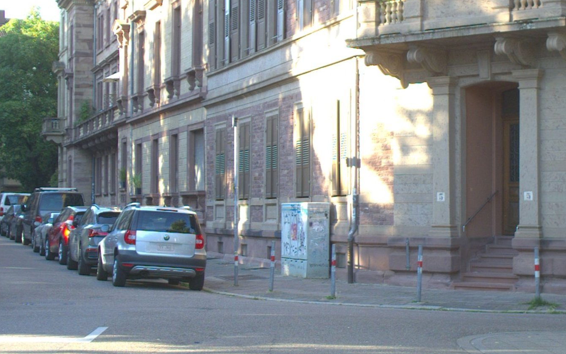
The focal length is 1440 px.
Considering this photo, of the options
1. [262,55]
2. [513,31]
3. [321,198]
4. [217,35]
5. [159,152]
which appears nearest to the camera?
[513,31]

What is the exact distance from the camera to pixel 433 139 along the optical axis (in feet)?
91.6

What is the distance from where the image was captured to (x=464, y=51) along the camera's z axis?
27298 millimetres

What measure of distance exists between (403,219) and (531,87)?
3.95 m

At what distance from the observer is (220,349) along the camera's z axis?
1518cm

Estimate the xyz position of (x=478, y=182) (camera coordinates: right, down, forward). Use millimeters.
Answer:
(3756, 98, 27724)

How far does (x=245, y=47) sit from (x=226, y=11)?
2.30 meters

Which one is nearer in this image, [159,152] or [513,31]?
[513,31]

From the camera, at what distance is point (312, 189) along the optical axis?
3308 centimetres

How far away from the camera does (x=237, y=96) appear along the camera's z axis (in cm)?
4056

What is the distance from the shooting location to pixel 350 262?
3069 cm

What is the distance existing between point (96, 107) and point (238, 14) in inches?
1437

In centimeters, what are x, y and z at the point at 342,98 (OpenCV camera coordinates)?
(128, -166, 3102)

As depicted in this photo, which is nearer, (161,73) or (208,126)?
(208,126)

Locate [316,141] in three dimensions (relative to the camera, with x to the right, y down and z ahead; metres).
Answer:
(0.77, -0.81, 33.11)

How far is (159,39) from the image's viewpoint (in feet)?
174

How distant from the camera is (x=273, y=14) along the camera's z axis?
36.8m

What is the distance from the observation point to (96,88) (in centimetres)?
7609

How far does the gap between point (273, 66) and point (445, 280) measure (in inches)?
441

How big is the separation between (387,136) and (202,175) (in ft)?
56.3

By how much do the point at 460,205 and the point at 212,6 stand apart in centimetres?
1936

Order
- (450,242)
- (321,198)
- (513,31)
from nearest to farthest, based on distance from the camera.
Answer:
(513,31) → (450,242) → (321,198)

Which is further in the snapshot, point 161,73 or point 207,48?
point 161,73
